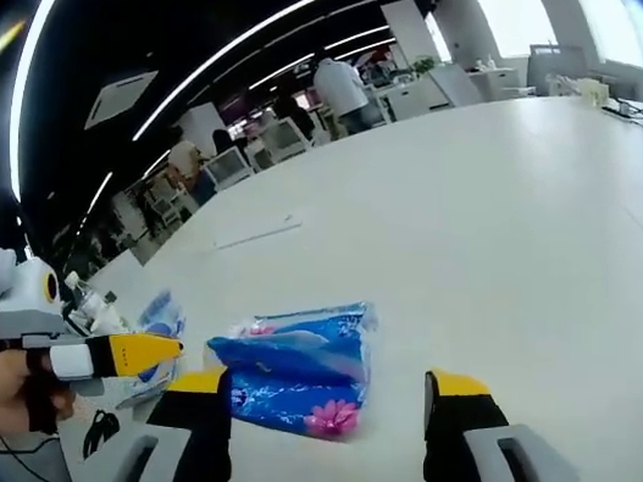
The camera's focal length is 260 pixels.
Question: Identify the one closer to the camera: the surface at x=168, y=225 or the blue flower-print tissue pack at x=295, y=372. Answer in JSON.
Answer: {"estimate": "blue flower-print tissue pack at x=295, y=372"}

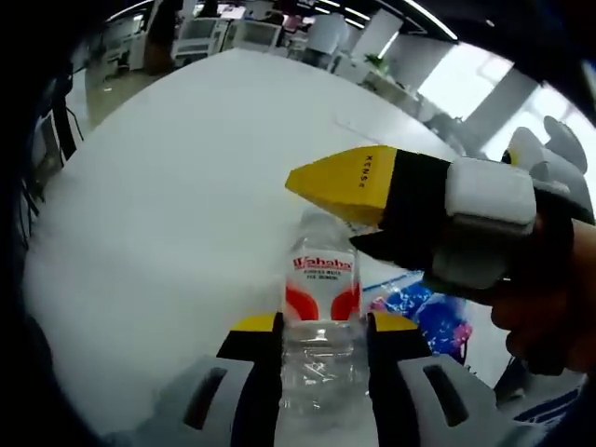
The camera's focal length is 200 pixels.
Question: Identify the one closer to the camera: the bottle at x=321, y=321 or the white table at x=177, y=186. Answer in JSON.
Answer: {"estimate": "bottle"}

